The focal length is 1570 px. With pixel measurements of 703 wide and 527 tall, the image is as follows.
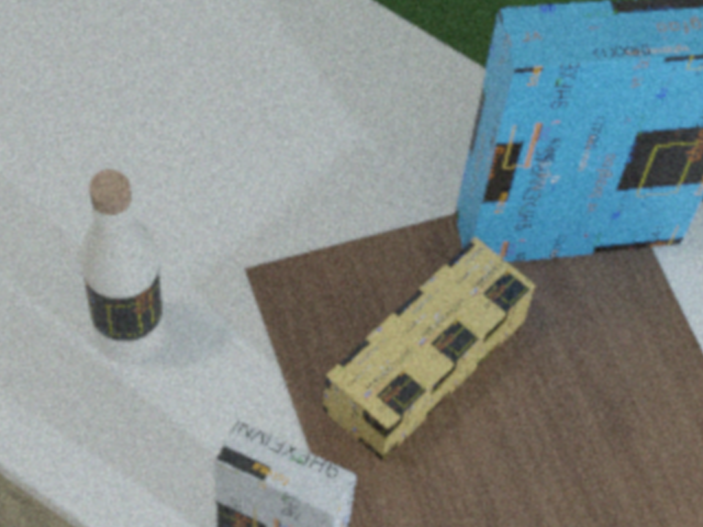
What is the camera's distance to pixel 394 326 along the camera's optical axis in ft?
4.301

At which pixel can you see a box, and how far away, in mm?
(282, 503), 1147 mm

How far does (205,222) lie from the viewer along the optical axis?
56.44 inches

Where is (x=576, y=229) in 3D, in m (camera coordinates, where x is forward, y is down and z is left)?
(1.395, -0.031, -0.201)

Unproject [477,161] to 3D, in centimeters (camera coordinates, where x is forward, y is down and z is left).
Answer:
(133.2, -8.7, -10.7)

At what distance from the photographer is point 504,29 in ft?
3.909

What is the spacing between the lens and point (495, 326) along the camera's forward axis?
52.10 inches

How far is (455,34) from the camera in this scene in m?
1.946

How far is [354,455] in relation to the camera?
1323mm

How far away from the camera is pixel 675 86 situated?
4.009ft

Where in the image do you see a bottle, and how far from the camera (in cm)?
(121, 273), 123.3 cm

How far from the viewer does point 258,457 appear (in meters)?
1.139
